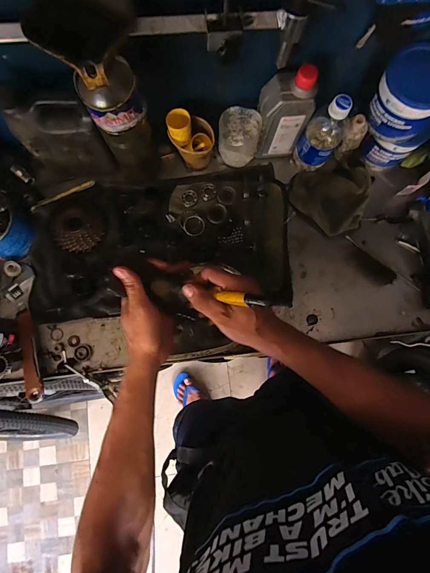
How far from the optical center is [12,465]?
4.355 ft

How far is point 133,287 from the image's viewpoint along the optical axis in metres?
0.405

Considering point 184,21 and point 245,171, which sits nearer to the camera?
point 184,21

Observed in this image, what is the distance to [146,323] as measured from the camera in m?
0.402

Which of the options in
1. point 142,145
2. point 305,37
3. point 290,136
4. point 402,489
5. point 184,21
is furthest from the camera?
point 290,136

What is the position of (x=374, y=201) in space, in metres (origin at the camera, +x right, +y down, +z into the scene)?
(0.317, -0.169, 0.646)

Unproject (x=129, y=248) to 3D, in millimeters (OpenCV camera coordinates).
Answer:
(-158, -70, 601)

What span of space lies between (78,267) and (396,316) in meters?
0.583

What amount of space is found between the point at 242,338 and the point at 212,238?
0.825 ft

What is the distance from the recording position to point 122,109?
40.9 cm

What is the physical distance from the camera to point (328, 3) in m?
0.384

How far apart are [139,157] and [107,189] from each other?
103 mm

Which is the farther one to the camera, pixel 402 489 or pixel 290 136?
pixel 290 136

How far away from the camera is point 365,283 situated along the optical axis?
1.962 ft

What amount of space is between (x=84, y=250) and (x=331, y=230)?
0.458 metres

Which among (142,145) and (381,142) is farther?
(381,142)

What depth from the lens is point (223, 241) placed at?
0.601 metres

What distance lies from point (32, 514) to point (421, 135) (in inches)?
69.69

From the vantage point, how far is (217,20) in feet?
1.263

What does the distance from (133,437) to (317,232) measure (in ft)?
1.529

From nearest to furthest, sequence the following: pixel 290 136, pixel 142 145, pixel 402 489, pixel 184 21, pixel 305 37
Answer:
pixel 402 489
pixel 184 21
pixel 305 37
pixel 142 145
pixel 290 136

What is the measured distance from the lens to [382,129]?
53.8 centimetres

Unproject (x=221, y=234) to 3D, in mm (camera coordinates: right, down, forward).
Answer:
(11, -96, 603)
